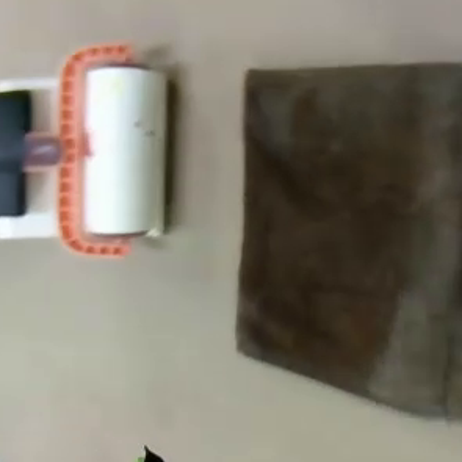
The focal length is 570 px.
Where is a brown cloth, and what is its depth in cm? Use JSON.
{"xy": [389, 174], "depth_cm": 26.3}
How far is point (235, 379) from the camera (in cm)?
36.2
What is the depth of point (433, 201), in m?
0.247
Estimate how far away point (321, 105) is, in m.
0.282
